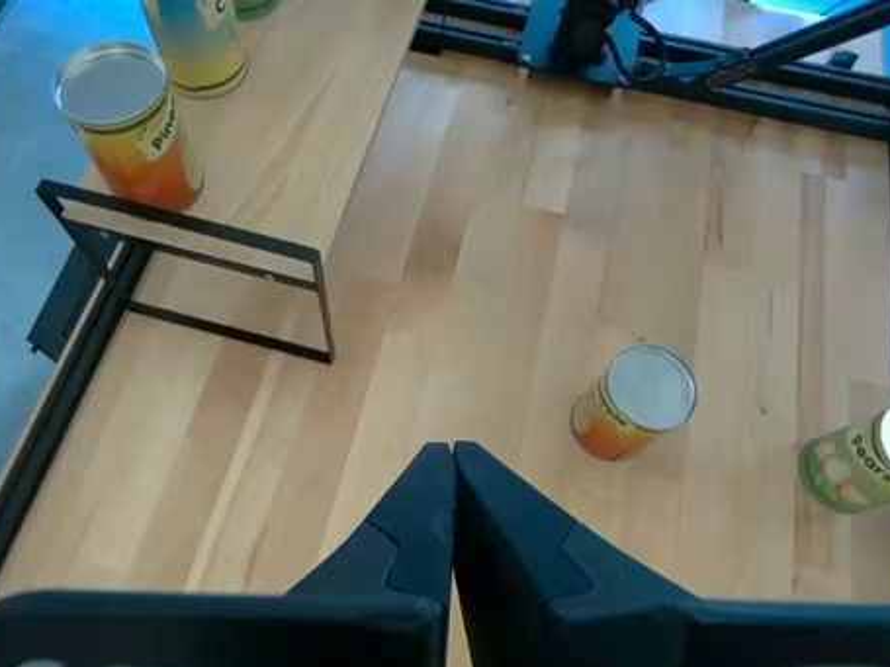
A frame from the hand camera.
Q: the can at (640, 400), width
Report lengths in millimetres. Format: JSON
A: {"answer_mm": 58}
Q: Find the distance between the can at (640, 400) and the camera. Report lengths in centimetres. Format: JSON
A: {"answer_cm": 46.5}
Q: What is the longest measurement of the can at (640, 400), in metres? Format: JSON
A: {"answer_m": 0.107}
